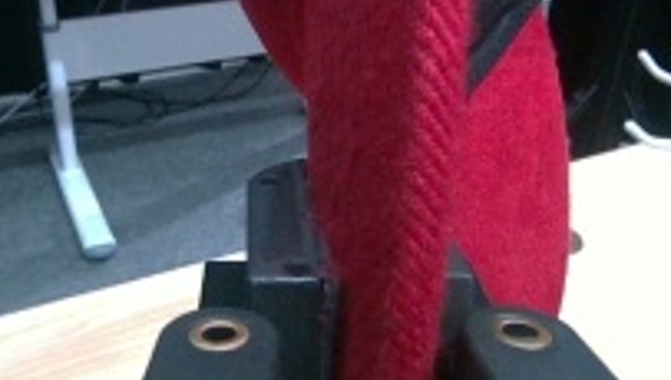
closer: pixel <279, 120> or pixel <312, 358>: pixel <312, 358>
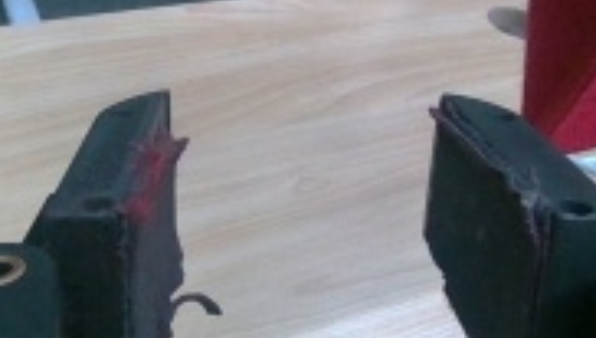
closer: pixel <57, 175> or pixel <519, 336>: pixel <519, 336>
